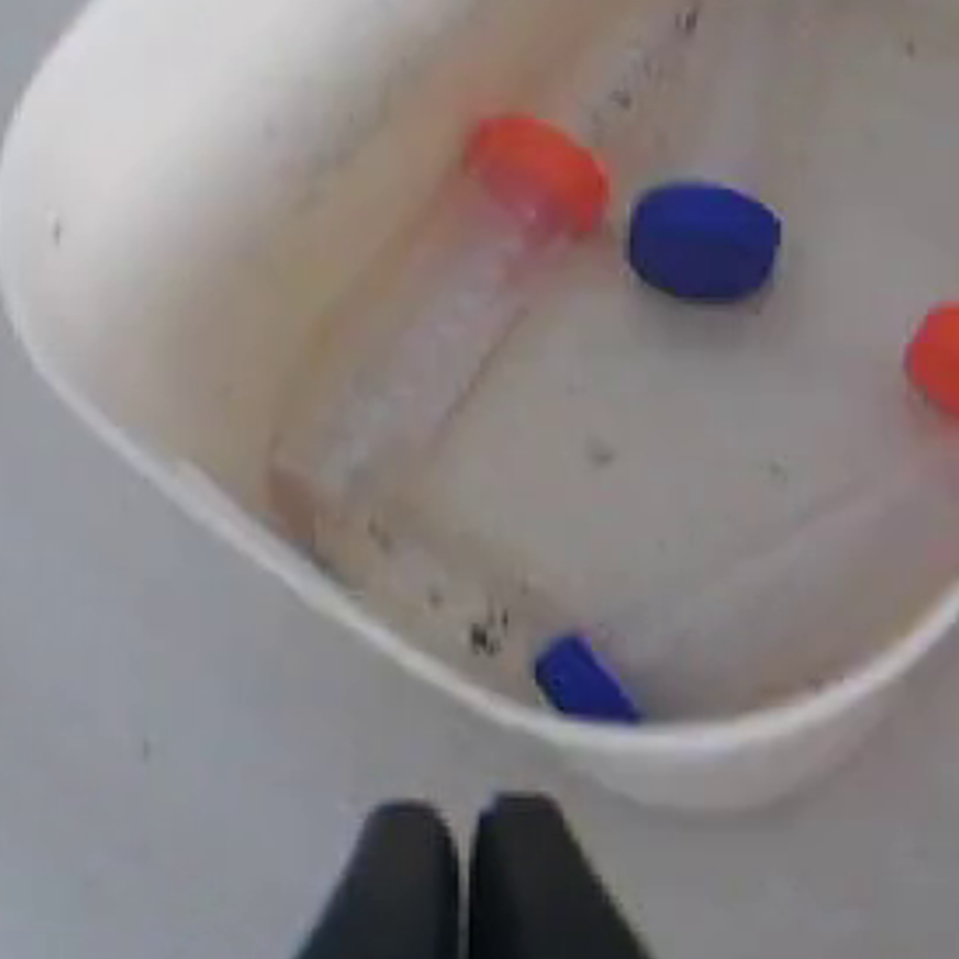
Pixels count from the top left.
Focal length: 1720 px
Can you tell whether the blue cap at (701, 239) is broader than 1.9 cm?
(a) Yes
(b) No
a
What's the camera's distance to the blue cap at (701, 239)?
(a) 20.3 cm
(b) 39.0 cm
b
